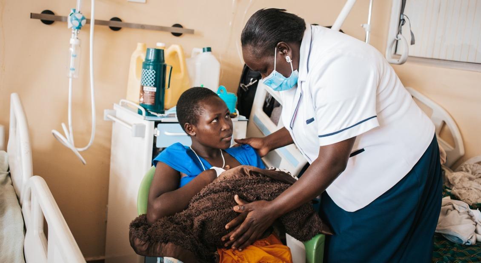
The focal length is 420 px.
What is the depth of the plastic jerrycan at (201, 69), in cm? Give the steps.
Edge pixels: (209, 46), (209, 88)
Actual span ≈ 23.7 cm
Apparent span = 88 - 46 = 42 px
Distance = focal length × actual span / apparent span = 420 × 23.7 / 42 = 237.0 cm
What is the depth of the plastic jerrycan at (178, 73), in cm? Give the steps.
Edge pixels: (174, 44), (173, 107)
Actual span ≈ 33.6 cm
Apparent span = √((174 - 173)² + (107 - 44)²) = 63 px
Distance = focal length × actual span / apparent span = 420 × 33.6 / 63 = 224.0 cm
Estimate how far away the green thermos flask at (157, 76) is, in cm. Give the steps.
Edge pixels: (160, 48), (150, 112)
Actual span ≈ 31.5 cm
Apparent span = √((160 - 150)² + (112 - 48)²) = 65 px
Distance = focal length × actual span / apparent span = 420 × 31.5 / 65 = 203.5 cm
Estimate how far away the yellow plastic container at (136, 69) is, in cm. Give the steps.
Edge pixels: (139, 42), (131, 101)
Actual span ≈ 31.8 cm
Apparent span = √((139 - 131)² + (101 - 42)²) = 60 px
Distance = focal length × actual span / apparent span = 420 × 31.8 / 60 = 222.6 cm
